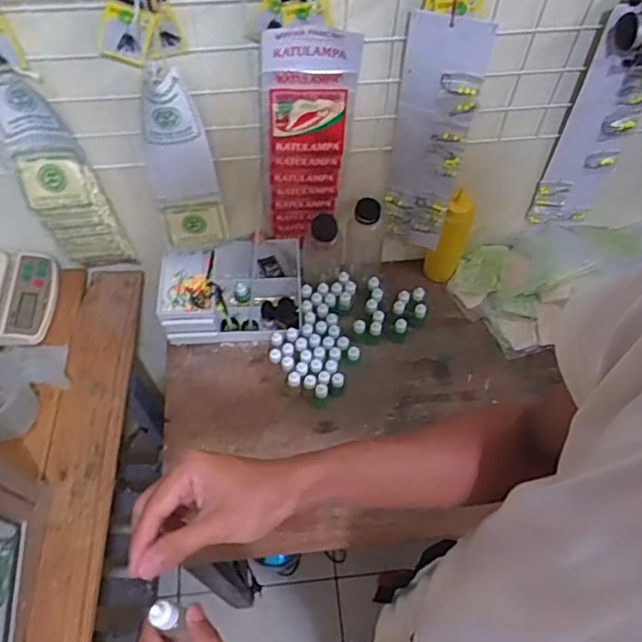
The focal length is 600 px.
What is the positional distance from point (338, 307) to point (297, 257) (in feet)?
0.367

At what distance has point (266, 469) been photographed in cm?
47.9

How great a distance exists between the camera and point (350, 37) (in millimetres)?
680

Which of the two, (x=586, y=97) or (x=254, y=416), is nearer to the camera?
(x=586, y=97)

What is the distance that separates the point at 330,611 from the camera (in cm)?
146.4

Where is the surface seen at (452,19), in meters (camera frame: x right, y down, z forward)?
(0.146, -0.335, 0.664)

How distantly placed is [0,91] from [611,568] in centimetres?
76.4

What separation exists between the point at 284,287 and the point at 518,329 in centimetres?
40.1

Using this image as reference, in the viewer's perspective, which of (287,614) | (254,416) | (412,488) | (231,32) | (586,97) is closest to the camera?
(412,488)

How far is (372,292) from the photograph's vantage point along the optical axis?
1010mm

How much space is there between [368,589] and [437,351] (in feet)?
2.541

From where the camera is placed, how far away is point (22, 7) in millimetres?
620

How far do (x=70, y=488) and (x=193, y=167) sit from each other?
0.470 meters

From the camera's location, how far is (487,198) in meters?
0.948

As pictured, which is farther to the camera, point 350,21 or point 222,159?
point 222,159

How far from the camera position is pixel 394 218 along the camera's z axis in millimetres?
955

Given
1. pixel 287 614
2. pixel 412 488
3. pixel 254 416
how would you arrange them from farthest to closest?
pixel 287 614 > pixel 254 416 > pixel 412 488

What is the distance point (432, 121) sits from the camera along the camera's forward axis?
0.774 m

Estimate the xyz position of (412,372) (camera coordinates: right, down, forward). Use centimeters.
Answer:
(15.1, 8.5, 99.0)

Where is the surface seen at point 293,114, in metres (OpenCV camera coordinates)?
(-0.034, -0.262, 0.759)

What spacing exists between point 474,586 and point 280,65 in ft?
1.932

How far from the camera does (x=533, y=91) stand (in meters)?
0.788

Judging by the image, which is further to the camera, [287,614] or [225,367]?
[287,614]
